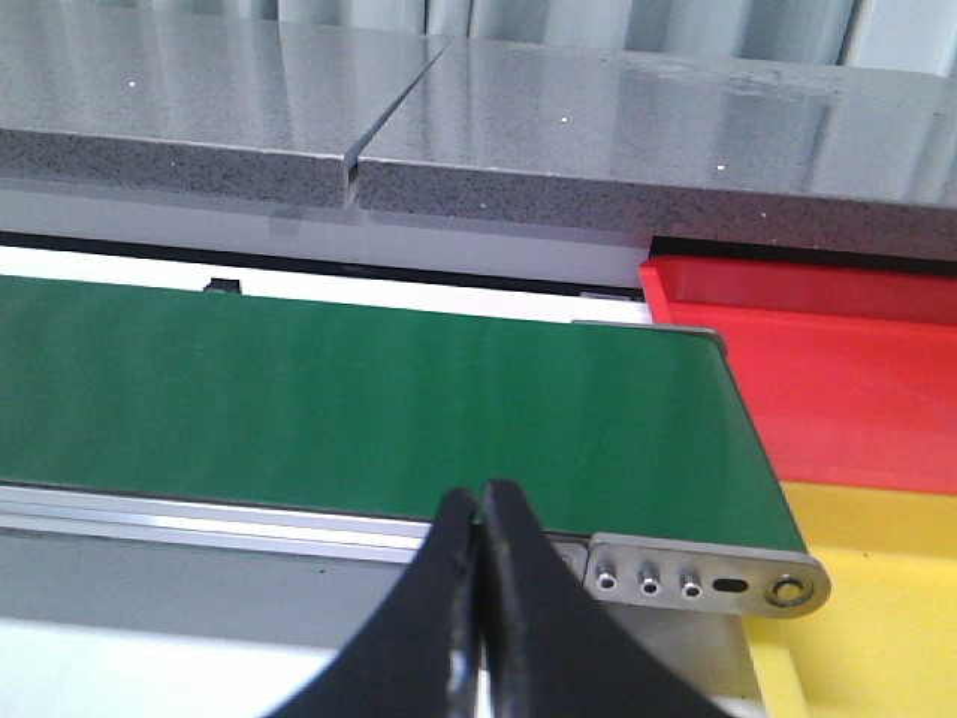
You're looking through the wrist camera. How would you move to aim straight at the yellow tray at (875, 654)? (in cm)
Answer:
Right by 15.6 centimetres and down by 15.0 centimetres
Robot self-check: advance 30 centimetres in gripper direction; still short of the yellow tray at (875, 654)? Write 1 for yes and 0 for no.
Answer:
0
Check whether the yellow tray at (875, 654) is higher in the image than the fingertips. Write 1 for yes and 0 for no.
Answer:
0
